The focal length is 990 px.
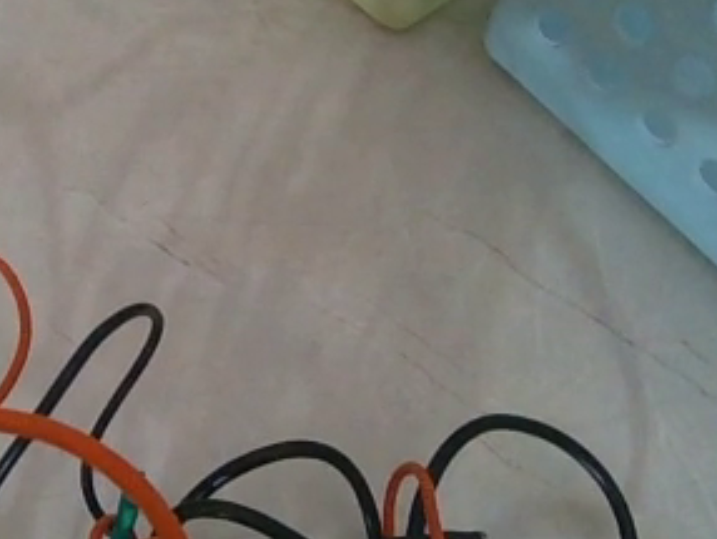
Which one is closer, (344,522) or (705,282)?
(344,522)

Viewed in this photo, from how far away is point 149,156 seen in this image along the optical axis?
20.6 cm

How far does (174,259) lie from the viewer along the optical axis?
0.196 metres

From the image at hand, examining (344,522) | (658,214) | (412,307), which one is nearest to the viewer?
(344,522)

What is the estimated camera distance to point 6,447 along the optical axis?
17.2 cm

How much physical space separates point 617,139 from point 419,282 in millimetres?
50

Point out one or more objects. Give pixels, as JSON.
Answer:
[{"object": "cables", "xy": [214, 505]}]

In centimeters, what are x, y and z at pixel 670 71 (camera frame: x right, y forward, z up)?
(5.5, 18.9, 3.6)

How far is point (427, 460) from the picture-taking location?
0.609ft

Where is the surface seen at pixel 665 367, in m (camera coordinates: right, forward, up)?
(0.058, 0.204, -0.019)

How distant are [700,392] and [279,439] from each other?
0.081 m

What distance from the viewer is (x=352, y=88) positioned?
22.3 cm

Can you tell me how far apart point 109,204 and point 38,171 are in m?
0.017

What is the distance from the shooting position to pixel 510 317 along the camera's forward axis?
0.203 metres

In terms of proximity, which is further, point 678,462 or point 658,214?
point 658,214

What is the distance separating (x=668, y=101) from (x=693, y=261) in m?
0.038

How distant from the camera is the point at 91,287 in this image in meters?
0.190

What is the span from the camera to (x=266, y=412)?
18.4 centimetres
